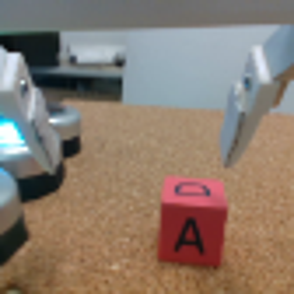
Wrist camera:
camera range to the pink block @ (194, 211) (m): 0.181
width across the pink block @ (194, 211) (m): 0.029
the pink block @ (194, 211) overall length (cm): 4.2
